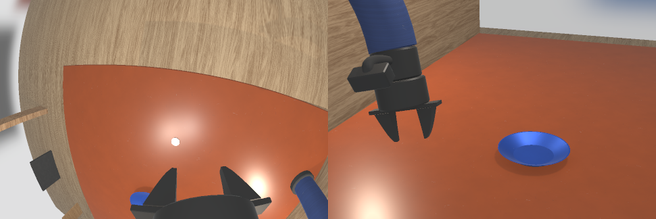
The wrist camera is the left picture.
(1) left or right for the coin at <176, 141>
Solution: Looks like left.
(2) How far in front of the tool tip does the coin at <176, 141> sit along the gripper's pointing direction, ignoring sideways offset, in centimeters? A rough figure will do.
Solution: Looks like 20 cm.
